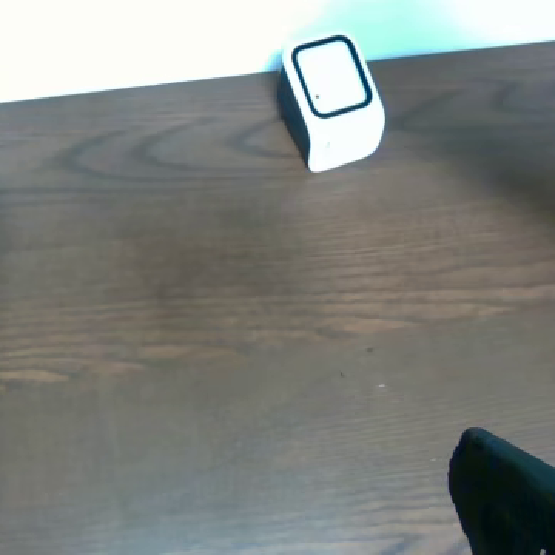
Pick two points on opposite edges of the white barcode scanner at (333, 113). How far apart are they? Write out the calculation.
True span ≈ 13.7 cm
Endpoints: (305, 42), (353, 161)
Span in the image = √((353 − 305)² + (161 − 42)²) = 128 px
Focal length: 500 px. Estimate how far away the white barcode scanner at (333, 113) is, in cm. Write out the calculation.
Distance = focal length × true span / span in the image = 500 × 13.7 / 128 = 53.5 cm
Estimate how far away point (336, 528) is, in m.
0.425
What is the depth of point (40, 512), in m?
0.429
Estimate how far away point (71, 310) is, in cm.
50.3
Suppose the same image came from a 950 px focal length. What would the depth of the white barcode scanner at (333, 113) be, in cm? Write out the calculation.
Distance = focal length × true span / span in the image = 950 × 13.7 / 128 = 101.7 cm
